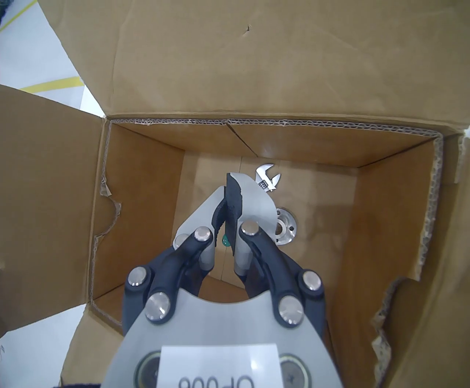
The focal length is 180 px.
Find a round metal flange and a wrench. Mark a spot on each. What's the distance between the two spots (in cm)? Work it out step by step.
Round metal flange: pixel (286, 228), depth ≈ 26.3 cm
Wrench: pixel (268, 185), depth ≈ 27.6 cm
Difference in the image plane ≈ 6.9 cm
Depth difference = 27.6 − 26.3 = 1.3 cm
Total distance = √(difference in the image plane² + depth difference²) = √(6.9² + 1.3²) = 7.0 cm
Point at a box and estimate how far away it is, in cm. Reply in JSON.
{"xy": [354, 105], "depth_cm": 10.4}
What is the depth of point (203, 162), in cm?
32.8
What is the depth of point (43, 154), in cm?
15.5
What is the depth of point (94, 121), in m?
0.19
